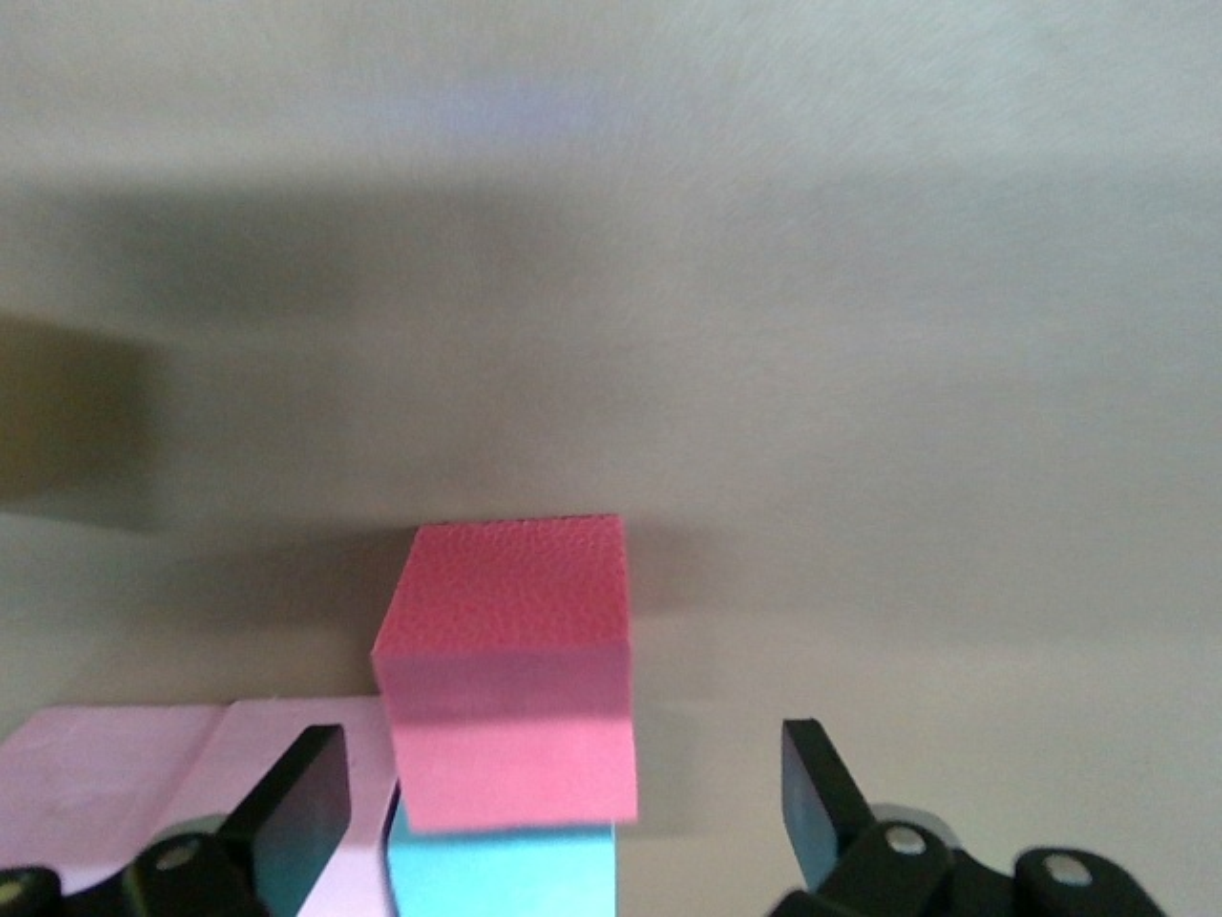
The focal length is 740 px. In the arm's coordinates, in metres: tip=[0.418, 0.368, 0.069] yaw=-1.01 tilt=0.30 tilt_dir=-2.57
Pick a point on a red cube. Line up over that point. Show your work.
Red cube: pixel (512, 694)
Where the gripper would land: (568, 704)
Offset right in the picture ≈ -0.013 m
Offset up in the picture ≈ 0.004 m
Picture right, in the arm's axes = (cos(yaw), sin(yaw)) = (cos(-1.01), sin(-1.01)) = (0.532, -0.847)
Picture up, in the arm's axes = (-sin(yaw), cos(yaw)) = (0.847, 0.532)
Move = offset right × picture right + offset up × picture up = -0.013 × (0.532, -0.847) + 0.004 × (0.847, 0.532) = (-0.004, 0.013) m
Target = tip + move = (0.418, 0.368) + (-0.004, 0.013) = (0.414, 0.381) m
Length of the move = √((-0.004)² + 0.013²) = 0.014 m
Lined up before the move (within 0.02 m)? 0.014 < 0.02, so yes
